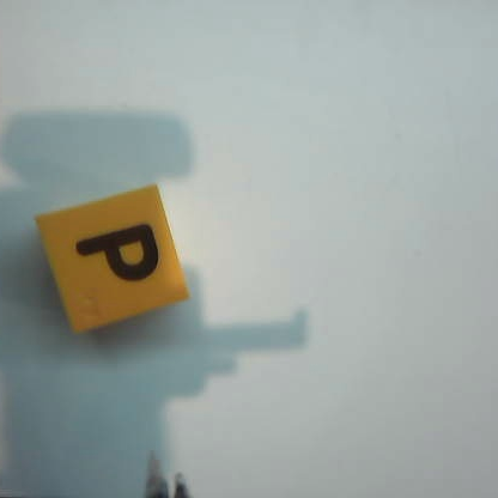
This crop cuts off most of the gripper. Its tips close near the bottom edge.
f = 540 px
Q1. teleop check: sideways distance from claw to the yellow block at <110, 251>?
A1. 38 mm left

Q2. Advance the TCP 50 mm along its approach direction: would it remain short of the yellow block at <110, 251>?
A2. yes

